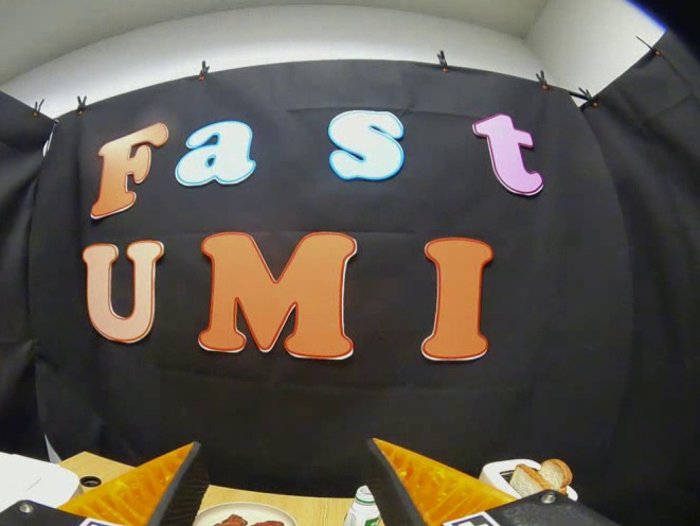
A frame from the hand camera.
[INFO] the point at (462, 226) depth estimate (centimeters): 79.4
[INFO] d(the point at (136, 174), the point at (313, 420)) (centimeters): 91.0
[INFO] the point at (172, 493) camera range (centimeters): 7.7
